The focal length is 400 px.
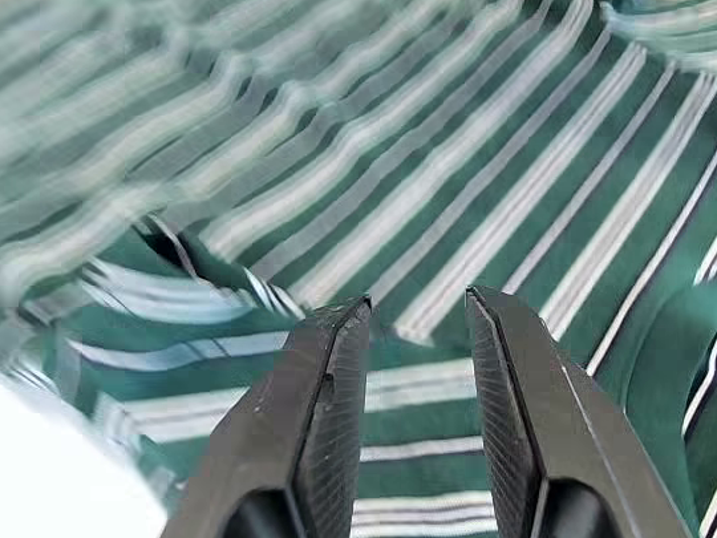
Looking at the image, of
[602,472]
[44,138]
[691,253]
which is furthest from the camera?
[44,138]

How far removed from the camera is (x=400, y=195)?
220 mm

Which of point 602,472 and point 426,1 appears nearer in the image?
point 602,472

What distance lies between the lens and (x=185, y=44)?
0.916ft

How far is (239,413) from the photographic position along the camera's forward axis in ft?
0.201

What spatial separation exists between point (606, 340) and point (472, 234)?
7.9 cm

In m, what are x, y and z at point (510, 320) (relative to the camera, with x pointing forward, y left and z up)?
(0.074, -0.029, -0.010)

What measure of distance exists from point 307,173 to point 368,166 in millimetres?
34

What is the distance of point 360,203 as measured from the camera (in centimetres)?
21.9

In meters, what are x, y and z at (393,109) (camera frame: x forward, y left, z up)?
(0.256, -0.022, 0.100)

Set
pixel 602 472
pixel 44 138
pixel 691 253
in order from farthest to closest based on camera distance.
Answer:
pixel 44 138
pixel 691 253
pixel 602 472

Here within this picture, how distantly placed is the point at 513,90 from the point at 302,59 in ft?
0.457

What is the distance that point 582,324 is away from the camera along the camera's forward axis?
0.560 ft

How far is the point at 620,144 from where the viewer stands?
8.77 inches

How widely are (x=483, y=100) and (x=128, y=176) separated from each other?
21.5cm

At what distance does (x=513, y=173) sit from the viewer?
0.730ft

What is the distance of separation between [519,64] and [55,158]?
0.932 ft

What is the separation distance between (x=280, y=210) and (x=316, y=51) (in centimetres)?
13.2

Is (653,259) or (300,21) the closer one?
(653,259)

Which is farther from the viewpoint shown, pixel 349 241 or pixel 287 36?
pixel 287 36

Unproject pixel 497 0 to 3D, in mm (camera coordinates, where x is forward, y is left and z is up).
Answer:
(284, -97, 187)

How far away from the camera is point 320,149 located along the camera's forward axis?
0.236 m

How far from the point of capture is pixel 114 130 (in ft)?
0.830
